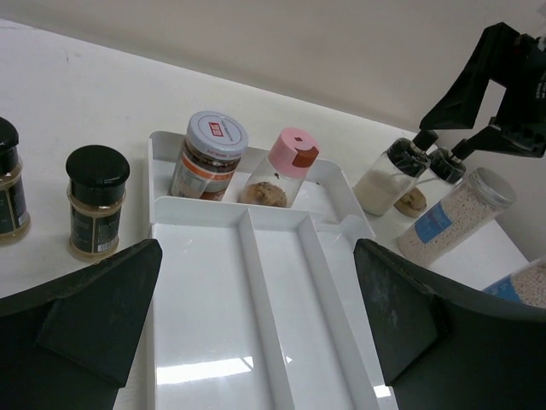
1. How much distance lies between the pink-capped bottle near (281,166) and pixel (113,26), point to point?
40.4 centimetres.
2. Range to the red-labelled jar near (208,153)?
31.2 centimetres.
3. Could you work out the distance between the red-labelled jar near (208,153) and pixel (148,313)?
14.9 centimetres.
